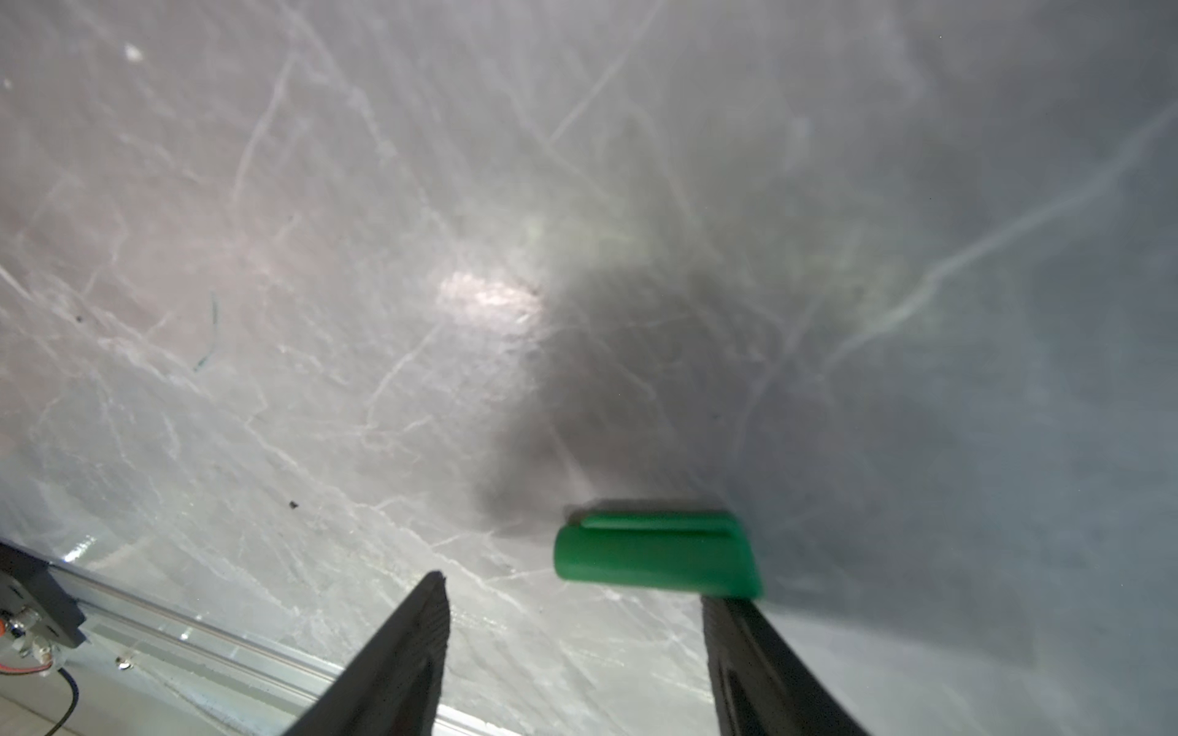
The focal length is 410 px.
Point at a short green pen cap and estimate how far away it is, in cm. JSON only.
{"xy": [657, 554], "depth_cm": 8.7}
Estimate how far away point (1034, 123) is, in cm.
4.9
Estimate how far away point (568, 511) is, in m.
0.098
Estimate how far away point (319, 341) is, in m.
0.093
